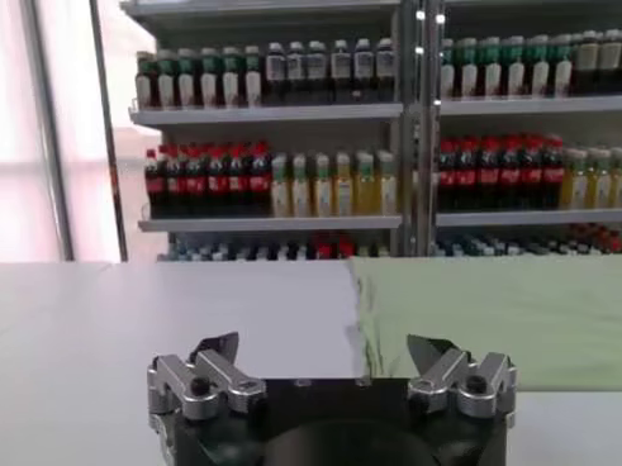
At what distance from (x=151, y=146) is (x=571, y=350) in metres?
1.793

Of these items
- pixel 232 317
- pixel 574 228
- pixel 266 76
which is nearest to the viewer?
pixel 232 317

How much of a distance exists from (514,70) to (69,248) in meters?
2.075

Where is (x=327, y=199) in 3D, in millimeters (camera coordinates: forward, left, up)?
(1383, -53, 110)

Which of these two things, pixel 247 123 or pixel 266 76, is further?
pixel 247 123

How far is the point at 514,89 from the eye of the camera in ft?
4.371

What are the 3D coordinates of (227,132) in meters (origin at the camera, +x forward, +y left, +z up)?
(1.637, 0.330, 0.394)

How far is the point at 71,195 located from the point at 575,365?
2.174 metres

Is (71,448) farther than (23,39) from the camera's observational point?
No

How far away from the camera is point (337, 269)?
0.662 m

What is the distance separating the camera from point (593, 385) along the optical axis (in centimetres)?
35.5

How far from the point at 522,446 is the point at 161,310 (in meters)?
0.411

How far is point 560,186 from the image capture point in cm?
139.4

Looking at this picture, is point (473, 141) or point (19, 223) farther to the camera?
point (19, 223)

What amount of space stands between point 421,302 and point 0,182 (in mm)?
2230

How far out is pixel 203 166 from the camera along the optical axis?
136.9cm

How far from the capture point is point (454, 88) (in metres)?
1.348

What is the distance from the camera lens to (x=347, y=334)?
1.486 feet

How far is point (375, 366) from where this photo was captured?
39.3 cm

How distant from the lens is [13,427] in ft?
1.042

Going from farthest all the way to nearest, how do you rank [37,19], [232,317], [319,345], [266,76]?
[37,19]
[266,76]
[232,317]
[319,345]

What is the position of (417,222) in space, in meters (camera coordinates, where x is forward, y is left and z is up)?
(1.309, -0.329, 0.033)

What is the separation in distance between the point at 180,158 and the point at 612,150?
1.412 meters
